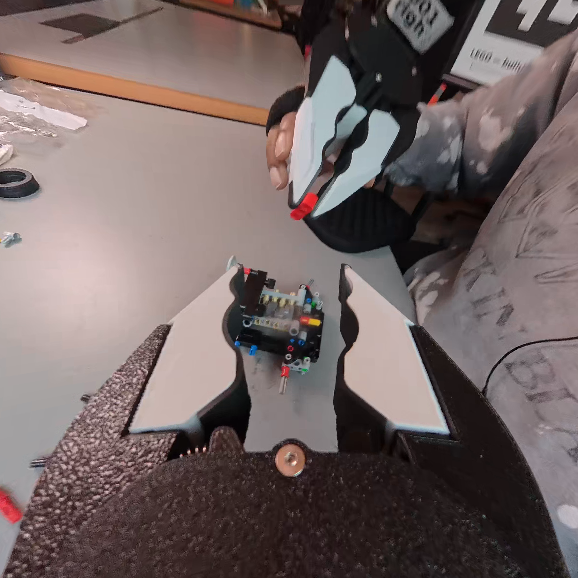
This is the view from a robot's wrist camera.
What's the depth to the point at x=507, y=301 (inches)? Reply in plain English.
It's 8.1 in away.
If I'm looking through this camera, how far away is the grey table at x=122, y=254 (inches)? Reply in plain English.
That's 11.2 in.
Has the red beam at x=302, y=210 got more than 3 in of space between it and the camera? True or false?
true
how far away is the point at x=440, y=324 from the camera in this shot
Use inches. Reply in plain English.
Somewhere near 10.3 in.
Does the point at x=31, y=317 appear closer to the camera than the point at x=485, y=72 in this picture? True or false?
true
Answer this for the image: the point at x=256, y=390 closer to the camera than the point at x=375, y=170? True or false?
false
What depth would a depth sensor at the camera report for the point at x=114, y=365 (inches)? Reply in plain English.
About 8.2 in from the camera.
